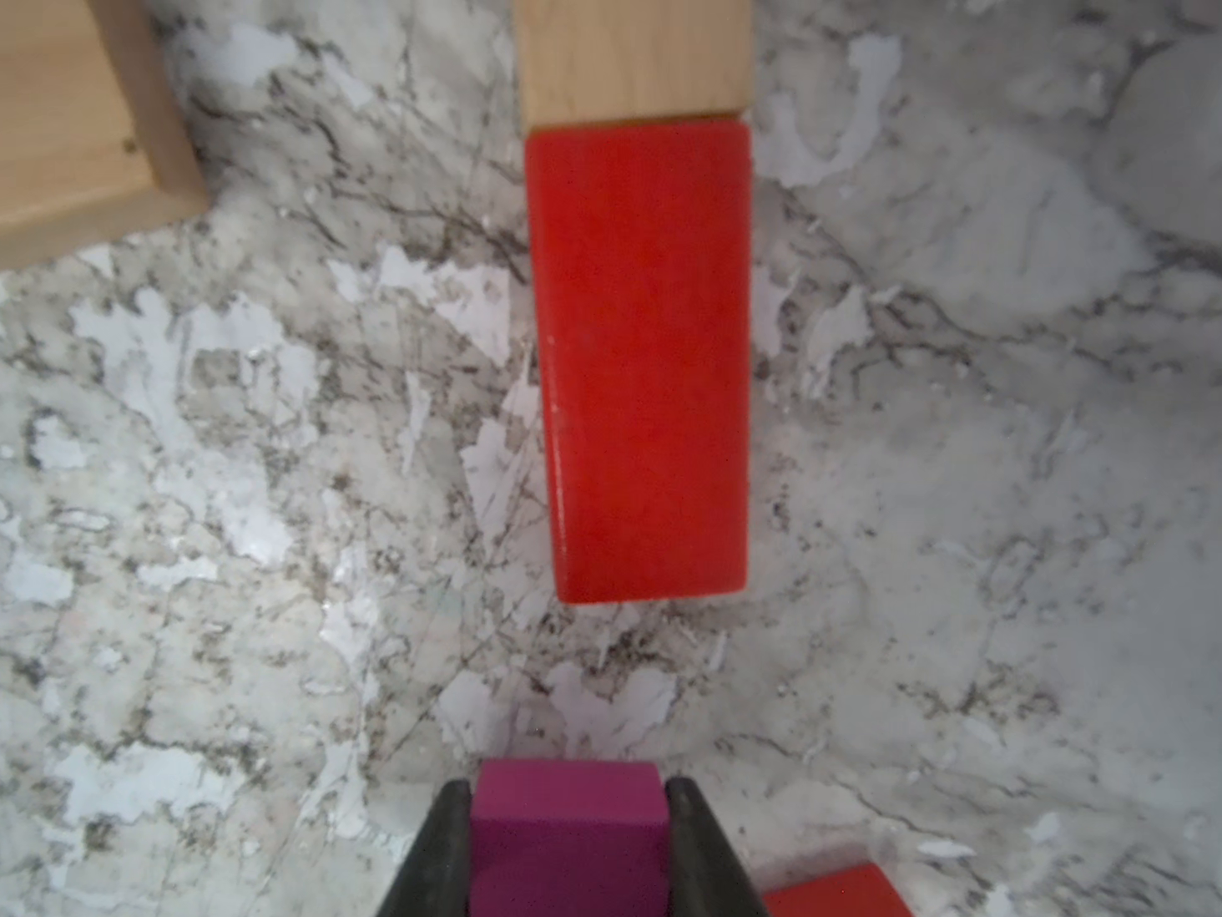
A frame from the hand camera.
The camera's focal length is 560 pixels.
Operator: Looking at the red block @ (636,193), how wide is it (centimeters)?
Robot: 2.9 centimeters
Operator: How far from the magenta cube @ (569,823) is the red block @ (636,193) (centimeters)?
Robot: 8.0 centimeters
